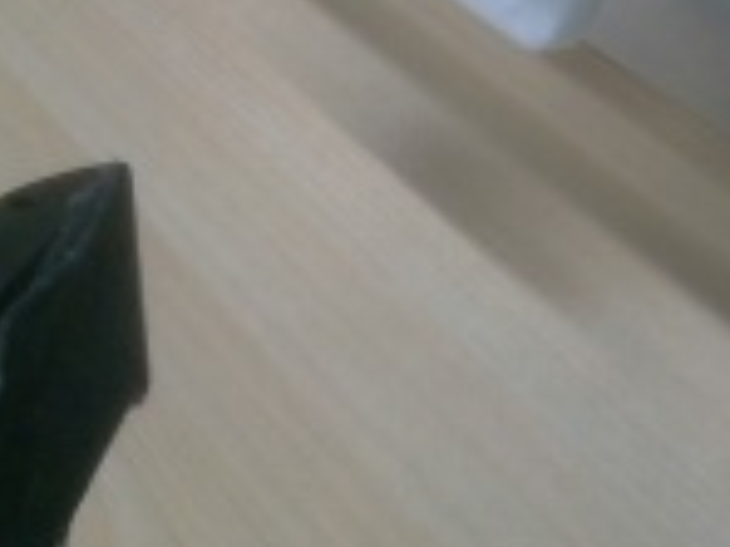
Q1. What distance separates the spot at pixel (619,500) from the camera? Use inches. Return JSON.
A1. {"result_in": 8}

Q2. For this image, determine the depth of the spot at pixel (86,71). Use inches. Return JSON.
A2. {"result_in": 11}

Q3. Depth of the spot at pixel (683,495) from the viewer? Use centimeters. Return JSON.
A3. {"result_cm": 20}

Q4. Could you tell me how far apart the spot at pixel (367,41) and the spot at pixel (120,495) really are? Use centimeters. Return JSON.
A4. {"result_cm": 12}

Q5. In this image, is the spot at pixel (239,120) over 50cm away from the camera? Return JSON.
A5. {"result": false}

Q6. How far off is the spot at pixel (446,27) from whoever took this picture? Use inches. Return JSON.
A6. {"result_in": 10}

